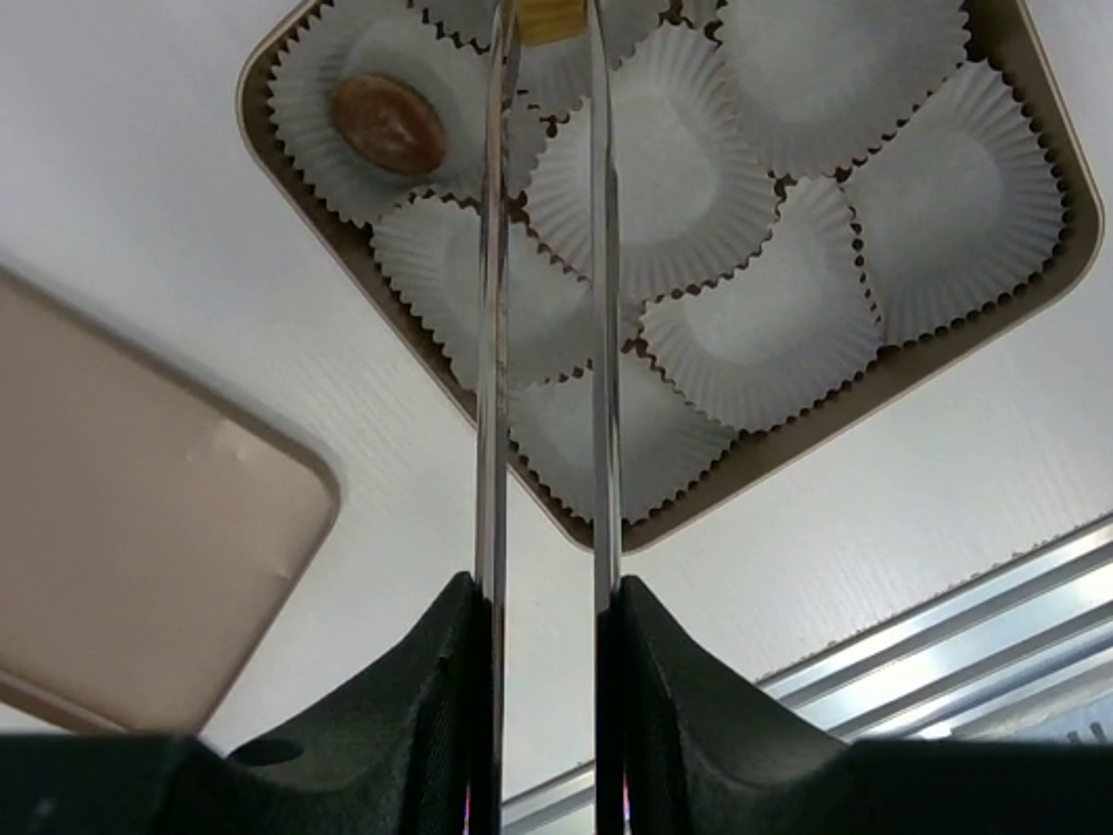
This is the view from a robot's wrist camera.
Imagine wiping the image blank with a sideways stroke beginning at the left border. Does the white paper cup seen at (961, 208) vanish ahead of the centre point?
no
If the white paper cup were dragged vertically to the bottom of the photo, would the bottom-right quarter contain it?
yes
